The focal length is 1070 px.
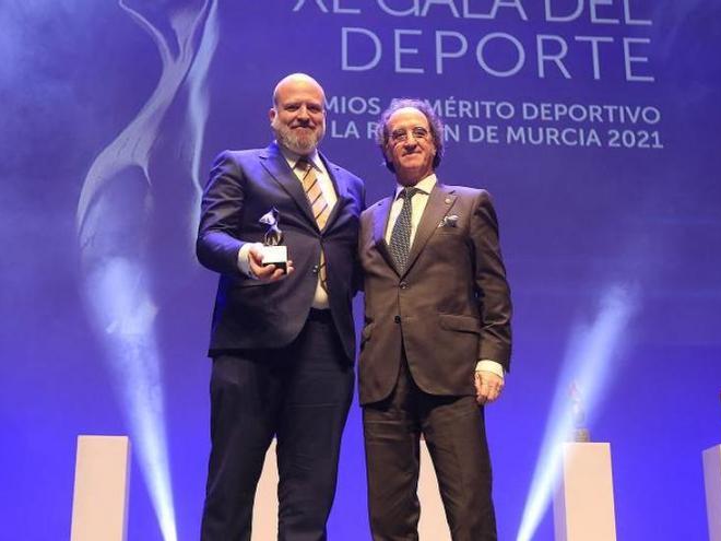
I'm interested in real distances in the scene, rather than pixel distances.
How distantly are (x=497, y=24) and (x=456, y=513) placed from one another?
9.68 feet

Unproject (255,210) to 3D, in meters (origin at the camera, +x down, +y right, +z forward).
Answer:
(-0.14, -0.24, 2.46)

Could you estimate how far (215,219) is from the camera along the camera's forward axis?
7.93 ft

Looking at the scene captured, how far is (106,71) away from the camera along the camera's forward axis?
4567mm

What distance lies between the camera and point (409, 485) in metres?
2.41

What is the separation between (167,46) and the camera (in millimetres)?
4607

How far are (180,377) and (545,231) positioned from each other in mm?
1654

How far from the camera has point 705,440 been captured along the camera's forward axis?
4438mm

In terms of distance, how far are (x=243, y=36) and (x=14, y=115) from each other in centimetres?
103

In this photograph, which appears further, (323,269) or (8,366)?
(8,366)

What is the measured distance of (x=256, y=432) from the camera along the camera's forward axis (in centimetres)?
234

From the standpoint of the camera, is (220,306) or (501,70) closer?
(220,306)

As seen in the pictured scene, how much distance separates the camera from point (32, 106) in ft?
14.8

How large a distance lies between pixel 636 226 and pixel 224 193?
2631 mm

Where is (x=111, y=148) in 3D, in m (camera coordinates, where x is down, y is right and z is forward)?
(-0.51, -1.04, 4.48)

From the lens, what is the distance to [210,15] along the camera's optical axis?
184 inches

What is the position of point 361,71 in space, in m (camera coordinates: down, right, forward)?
(-0.87, 0.00, 4.65)

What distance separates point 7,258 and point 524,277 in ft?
7.04

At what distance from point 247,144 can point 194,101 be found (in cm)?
31

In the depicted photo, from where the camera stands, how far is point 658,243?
4594mm

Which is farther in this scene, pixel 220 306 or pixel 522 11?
pixel 522 11
